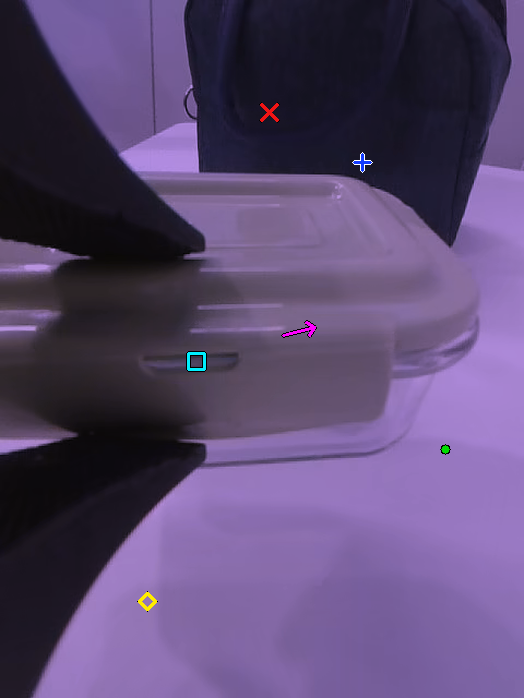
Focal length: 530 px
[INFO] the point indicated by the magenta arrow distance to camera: 9.4 centimeters
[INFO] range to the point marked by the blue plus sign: 36.6 centimeters
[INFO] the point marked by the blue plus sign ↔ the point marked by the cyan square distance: 31.2 centimeters
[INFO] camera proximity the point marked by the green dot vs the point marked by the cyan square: the point marked by the cyan square
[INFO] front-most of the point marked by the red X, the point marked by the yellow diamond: the point marked by the yellow diamond
